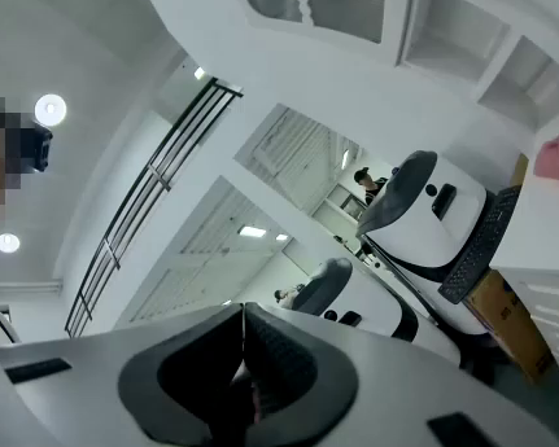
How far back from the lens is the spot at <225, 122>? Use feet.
6 feet

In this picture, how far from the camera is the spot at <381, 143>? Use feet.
4 feet

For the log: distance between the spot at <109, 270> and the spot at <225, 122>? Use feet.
10 feet

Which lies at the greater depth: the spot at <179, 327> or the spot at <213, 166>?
the spot at <213, 166>

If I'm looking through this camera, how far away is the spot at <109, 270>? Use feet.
8 feet

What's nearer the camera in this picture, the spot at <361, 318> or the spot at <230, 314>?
the spot at <230, 314>

